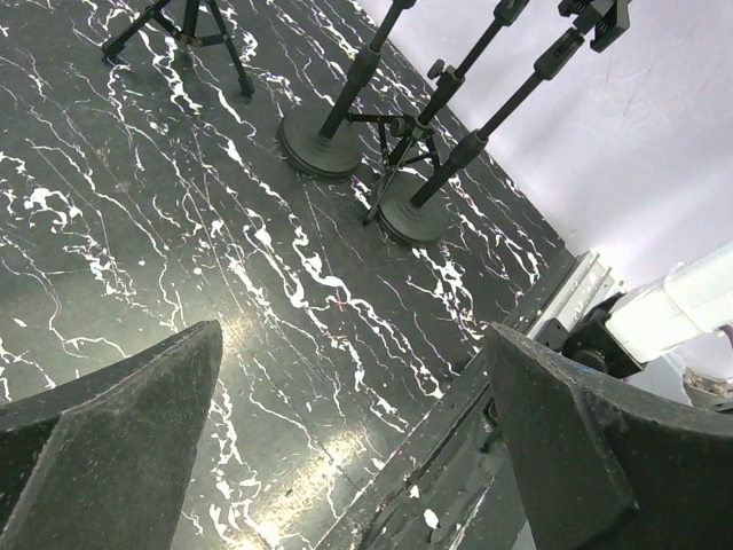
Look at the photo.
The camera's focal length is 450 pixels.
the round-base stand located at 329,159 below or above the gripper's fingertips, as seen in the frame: above
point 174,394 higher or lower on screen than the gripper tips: lower
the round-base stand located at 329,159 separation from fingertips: 0.424m
